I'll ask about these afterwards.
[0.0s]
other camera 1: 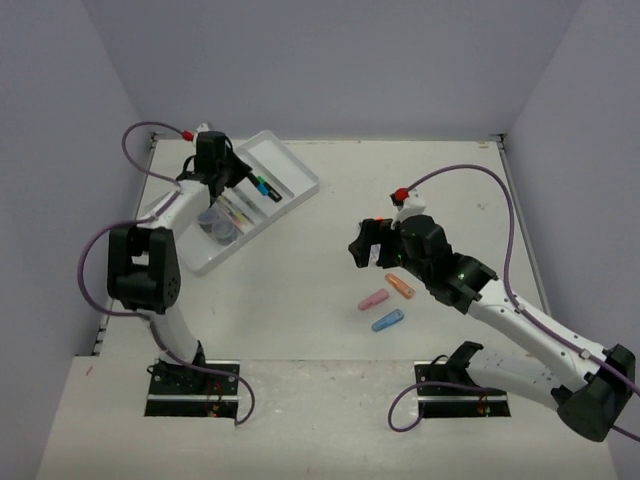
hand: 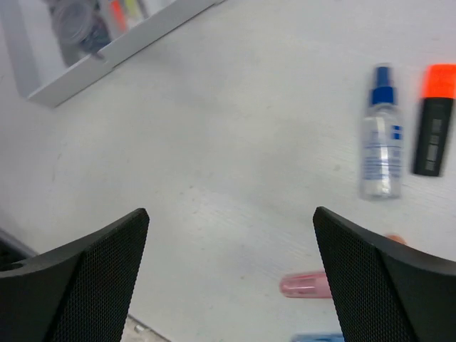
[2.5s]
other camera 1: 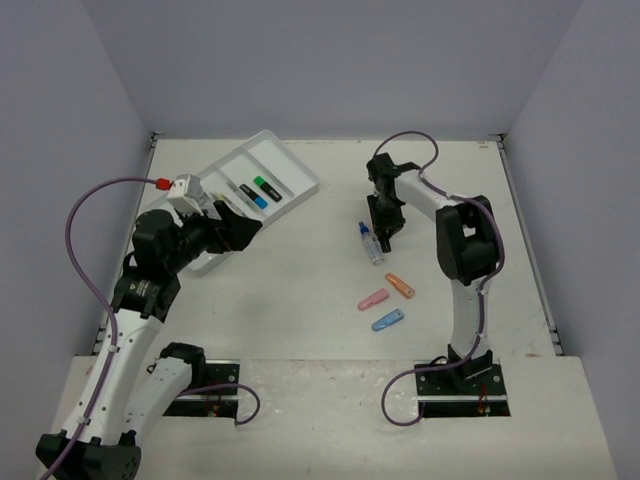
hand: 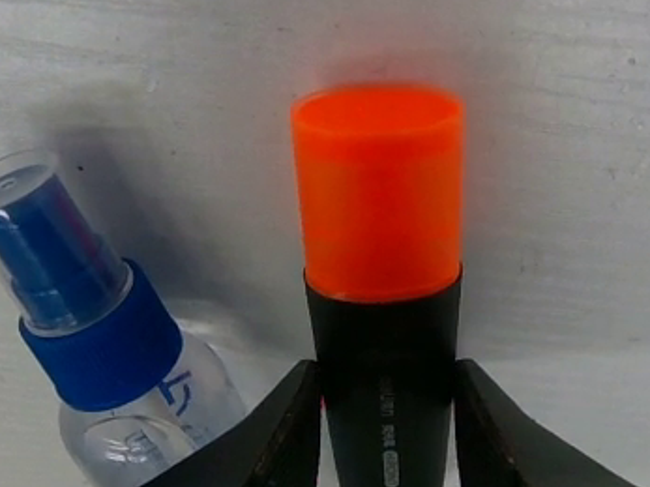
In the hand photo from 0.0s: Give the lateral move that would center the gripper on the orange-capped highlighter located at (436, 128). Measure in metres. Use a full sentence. The lateral offset of the orange-capped highlighter located at (436, 128) from the gripper fingertips is 0.190 m right.
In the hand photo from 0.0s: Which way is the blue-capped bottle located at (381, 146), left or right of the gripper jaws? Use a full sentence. The blue-capped bottle located at (381, 146) lies to the gripper's right.
